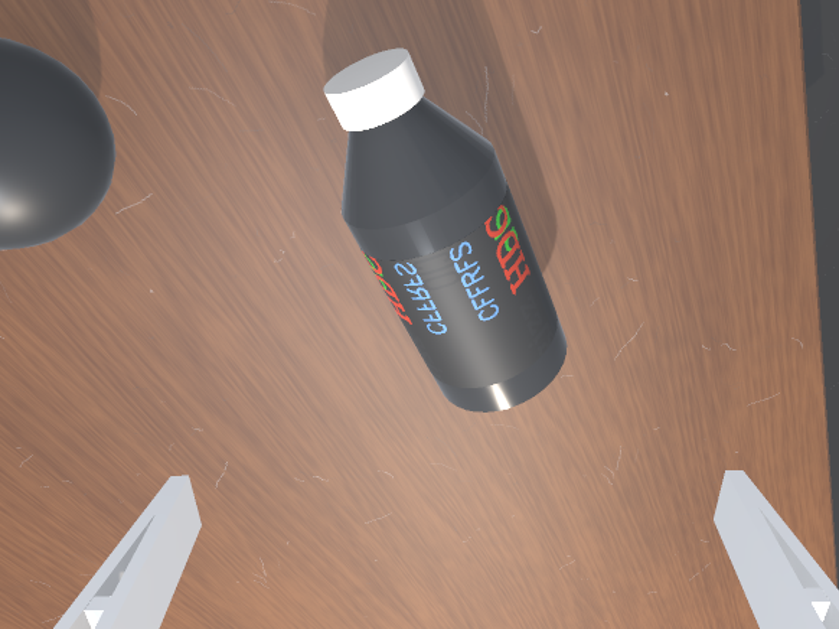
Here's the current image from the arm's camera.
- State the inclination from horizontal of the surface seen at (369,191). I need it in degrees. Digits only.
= 45
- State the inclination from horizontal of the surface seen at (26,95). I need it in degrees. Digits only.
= 65
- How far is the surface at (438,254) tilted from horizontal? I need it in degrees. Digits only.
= 2
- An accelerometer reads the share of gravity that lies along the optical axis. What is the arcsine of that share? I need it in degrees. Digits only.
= 52
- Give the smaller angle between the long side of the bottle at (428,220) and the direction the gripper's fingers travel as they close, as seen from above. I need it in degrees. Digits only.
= 69
